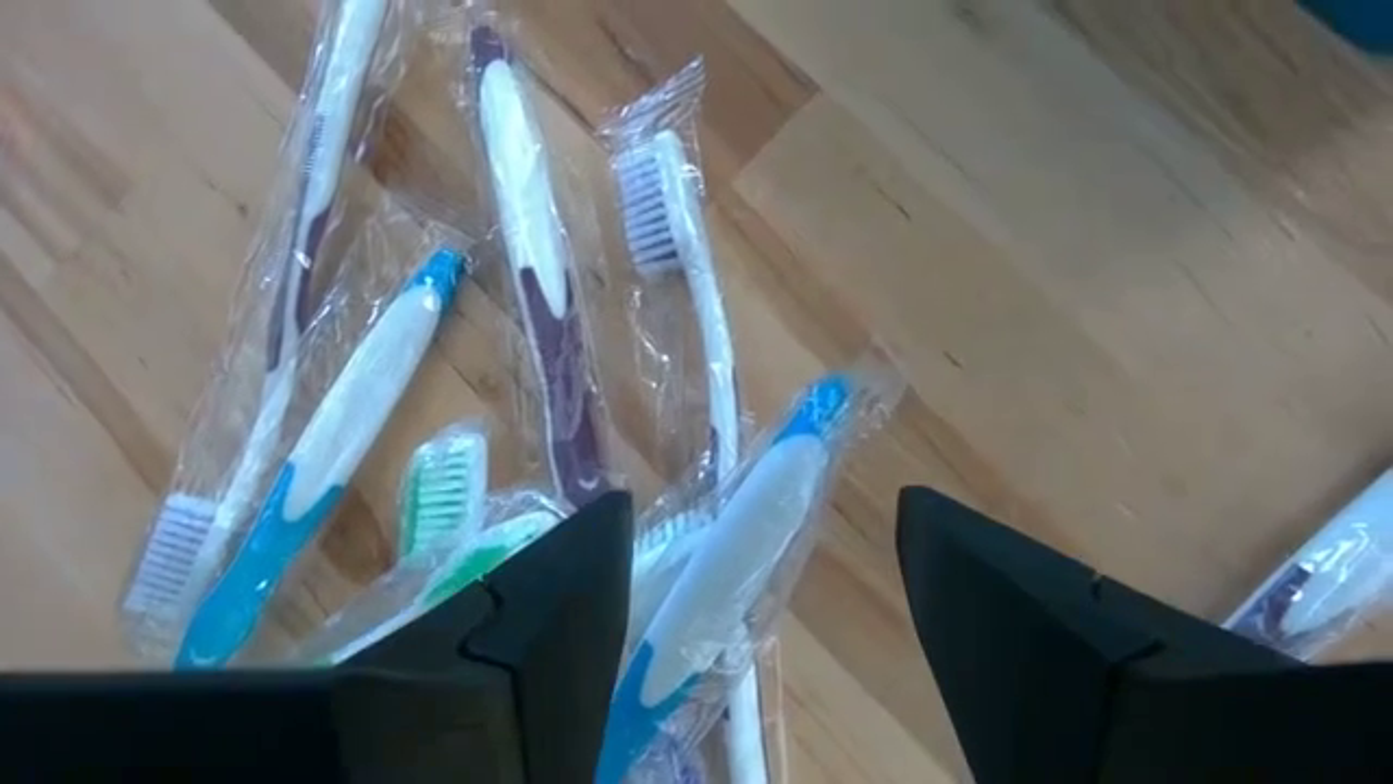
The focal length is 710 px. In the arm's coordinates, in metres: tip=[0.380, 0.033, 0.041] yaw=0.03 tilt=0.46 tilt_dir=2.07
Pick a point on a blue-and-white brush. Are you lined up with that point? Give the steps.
Blue-and-white brush: at (730, 554)
Spot straight below the gripper: (780, 509)
Error right in the picture: about -0.008 m
Error up in the picture: about -0.008 m
Picture right, in the arm's axes = (cos(yaw), sin(yaw)) = (cos(0.03), sin(0.03)) = (1.000, 0.030)
Picture up, in the arm's axes = (-sin(yaw), cos(yaw)) = (-0.030, 1.000)
Move = error right * picture right + error up * picture up = -0.008 * (1.000, 0.030) + (-0.008) * (-0.030, 1.000) = (-0.008, -0.008) m
New position = tip + move = (0.380, 0.033) + (-0.008, -0.008) = (0.372, 0.025) m
Length of the move = sqrt((-0.008)^2 + (-0.008)^2) = 0.011 m
Lined up (within 0.02 m)? 0.011 < 0.02, so yes
